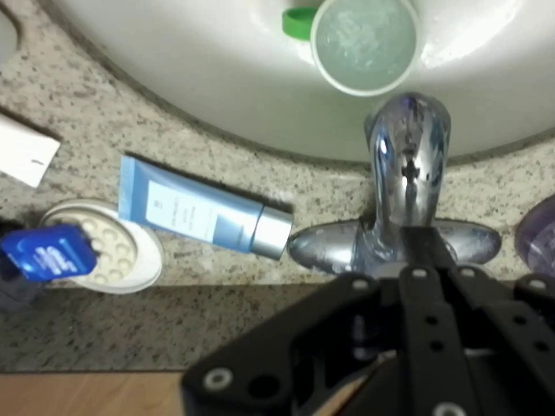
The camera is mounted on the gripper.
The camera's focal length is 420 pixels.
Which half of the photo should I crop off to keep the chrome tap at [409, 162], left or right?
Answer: left
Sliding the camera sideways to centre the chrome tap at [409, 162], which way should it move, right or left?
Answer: right
